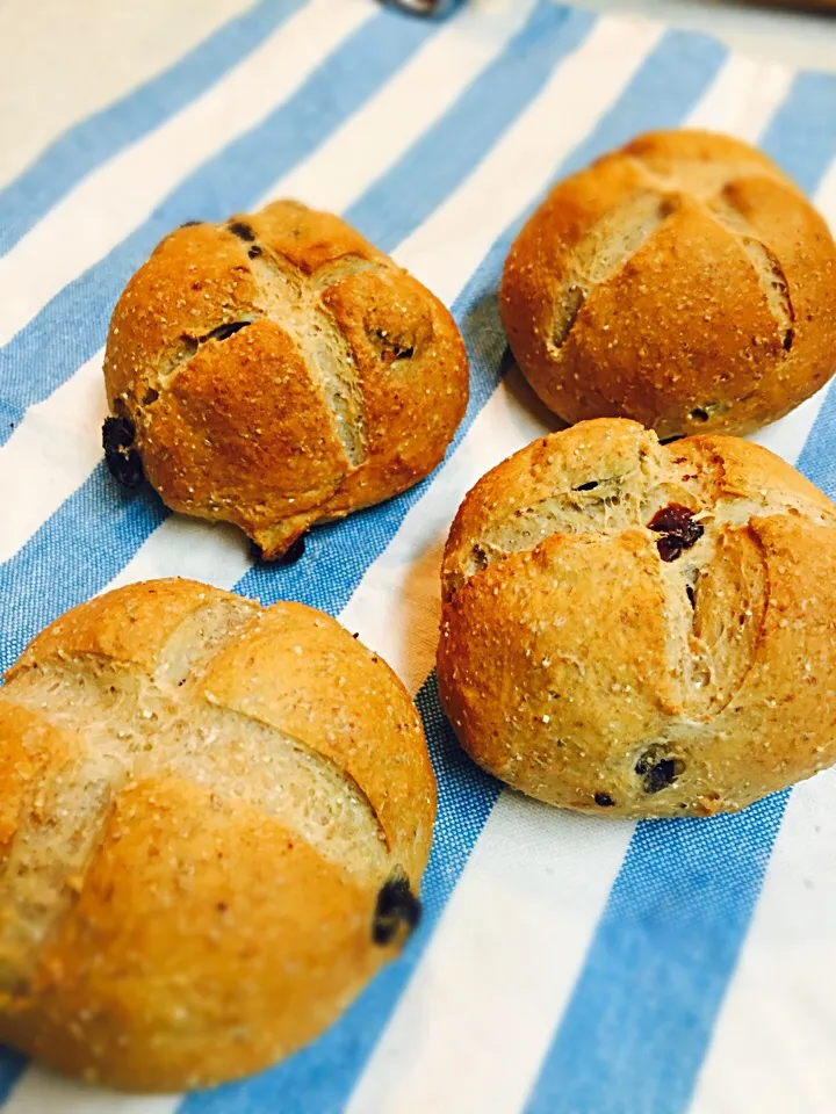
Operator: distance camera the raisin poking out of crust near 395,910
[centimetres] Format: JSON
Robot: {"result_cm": 28.7}
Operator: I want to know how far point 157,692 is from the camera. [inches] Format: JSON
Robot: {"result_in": 11.5}
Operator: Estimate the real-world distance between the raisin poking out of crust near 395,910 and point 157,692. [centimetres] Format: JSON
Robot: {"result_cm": 6.3}
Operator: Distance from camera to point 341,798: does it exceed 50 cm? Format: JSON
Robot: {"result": false}
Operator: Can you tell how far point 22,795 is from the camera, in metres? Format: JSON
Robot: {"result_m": 0.281}
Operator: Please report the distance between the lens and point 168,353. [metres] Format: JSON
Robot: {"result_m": 0.345}
